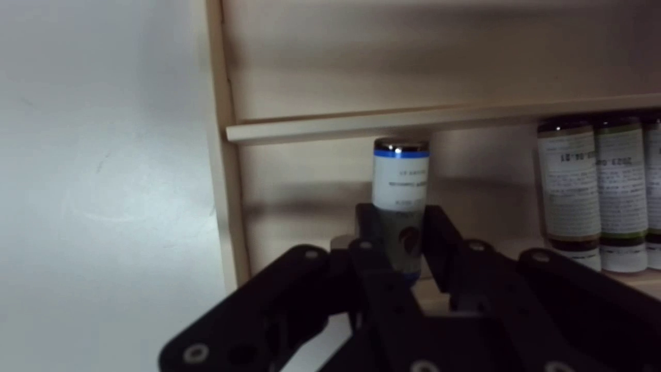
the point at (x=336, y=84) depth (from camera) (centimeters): 19.7
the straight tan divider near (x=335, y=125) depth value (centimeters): 18.5
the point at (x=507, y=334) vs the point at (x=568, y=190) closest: point at (x=507, y=334)
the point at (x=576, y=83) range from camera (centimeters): 20.4
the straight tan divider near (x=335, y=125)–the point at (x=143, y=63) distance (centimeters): 10.3
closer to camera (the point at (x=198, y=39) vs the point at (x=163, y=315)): point at (x=198, y=39)
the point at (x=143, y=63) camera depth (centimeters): 19.3
